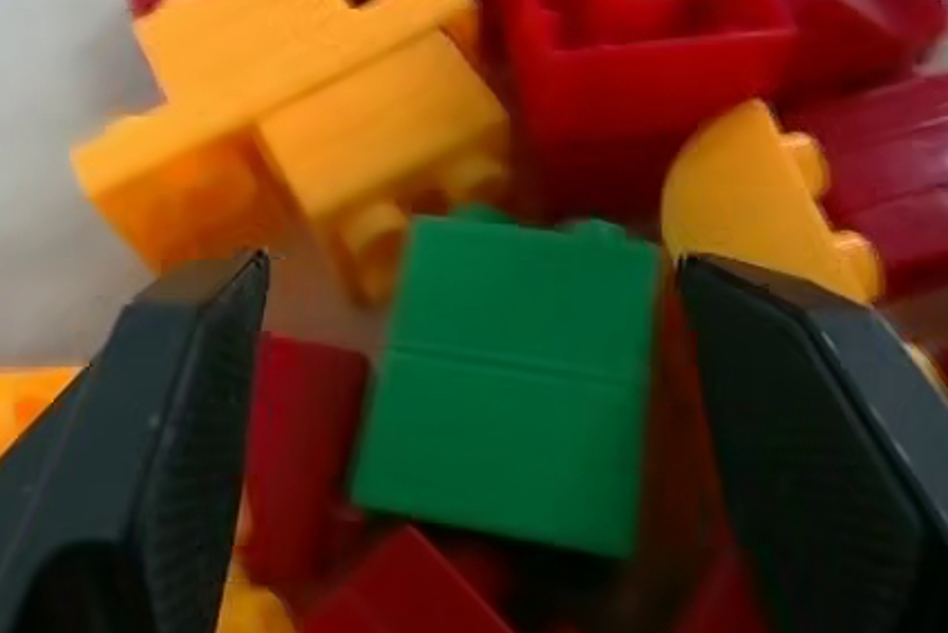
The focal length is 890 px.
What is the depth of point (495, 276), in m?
0.111
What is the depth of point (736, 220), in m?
0.112
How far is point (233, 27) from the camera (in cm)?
13.8
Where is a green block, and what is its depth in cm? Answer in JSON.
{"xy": [510, 383], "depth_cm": 10.4}
